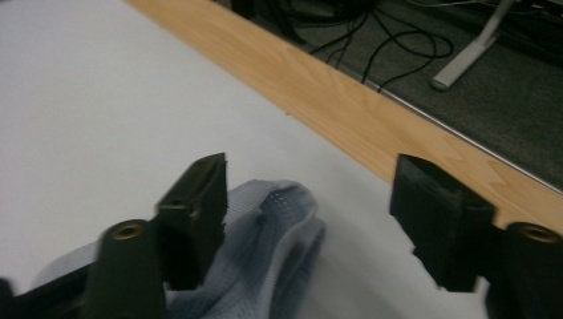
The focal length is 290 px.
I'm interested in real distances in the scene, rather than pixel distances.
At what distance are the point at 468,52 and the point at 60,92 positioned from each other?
5.050 feet

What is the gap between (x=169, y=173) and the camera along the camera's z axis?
22.3cm

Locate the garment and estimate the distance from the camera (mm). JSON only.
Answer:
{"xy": [266, 233], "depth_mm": 175}

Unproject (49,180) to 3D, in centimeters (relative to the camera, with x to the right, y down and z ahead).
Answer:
(-17.8, 1.6, 22.1)

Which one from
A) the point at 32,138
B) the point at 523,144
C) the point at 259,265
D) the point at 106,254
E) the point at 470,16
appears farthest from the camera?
the point at 470,16

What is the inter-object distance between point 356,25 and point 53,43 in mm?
1438

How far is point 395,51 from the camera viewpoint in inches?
53.61

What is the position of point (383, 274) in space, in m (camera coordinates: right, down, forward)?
(0.064, 0.072, 0.179)

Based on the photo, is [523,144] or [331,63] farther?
[331,63]

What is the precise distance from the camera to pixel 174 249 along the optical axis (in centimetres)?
6.9

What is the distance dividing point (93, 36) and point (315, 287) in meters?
0.35

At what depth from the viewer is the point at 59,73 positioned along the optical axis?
0.29 metres

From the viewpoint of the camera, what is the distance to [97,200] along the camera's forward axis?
210 millimetres

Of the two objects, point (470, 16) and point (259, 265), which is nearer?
point (259, 265)

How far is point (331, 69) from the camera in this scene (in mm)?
324

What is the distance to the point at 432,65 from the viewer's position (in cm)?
129.9

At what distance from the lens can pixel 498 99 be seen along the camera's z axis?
3.873ft
